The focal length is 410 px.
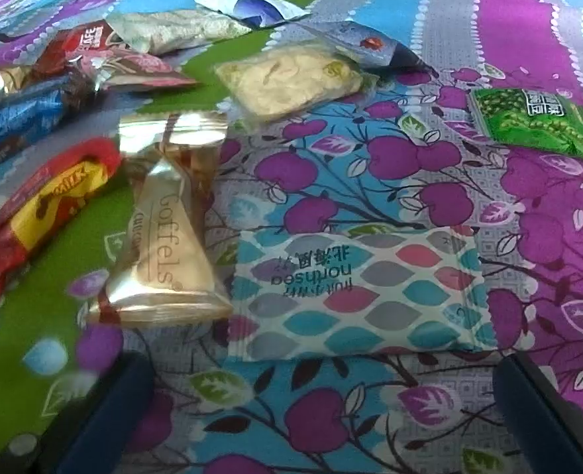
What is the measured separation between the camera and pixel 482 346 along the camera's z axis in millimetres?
102

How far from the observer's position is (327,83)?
17.3cm

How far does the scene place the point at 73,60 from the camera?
197 millimetres

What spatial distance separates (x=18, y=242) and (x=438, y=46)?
24.5 centimetres

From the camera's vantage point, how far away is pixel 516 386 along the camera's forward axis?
8.2 centimetres

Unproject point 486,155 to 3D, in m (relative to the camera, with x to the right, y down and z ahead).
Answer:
(0.080, -0.034, 0.152)

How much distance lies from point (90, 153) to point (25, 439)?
0.103 meters

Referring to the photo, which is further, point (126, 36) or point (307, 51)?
point (126, 36)

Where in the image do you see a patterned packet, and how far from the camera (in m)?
(356, 291), 0.115 m

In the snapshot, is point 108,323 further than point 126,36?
No

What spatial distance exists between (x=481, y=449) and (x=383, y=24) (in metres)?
0.254

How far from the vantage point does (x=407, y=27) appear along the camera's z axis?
0.242 metres

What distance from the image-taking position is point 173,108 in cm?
19.0

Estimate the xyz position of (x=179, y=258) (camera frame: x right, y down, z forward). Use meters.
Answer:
(-0.030, 0.006, 0.106)

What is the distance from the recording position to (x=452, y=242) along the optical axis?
0.124 meters

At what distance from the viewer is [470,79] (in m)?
0.196

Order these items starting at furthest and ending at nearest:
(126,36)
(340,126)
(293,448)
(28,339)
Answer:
(126,36) → (340,126) → (28,339) → (293,448)

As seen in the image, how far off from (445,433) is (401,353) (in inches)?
0.98
